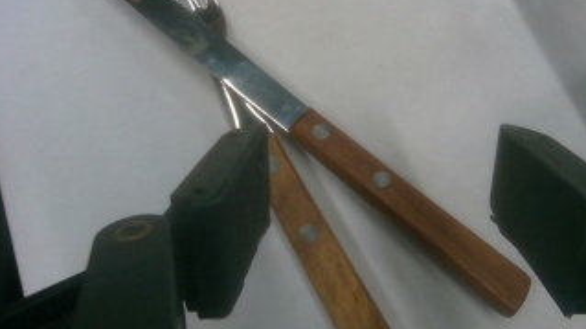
To grasp the knife handle at pixel column 493, row 274, the gripper must open about 0.5 in.
Relative to the camera, the knife handle at pixel column 493, row 274 sits at a depth of 5.2 in.
In real life, the knife handle at pixel column 493, row 274 is about 3.8 in long.
The depth of the fork at pixel column 346, row 300 is 5.2 in.
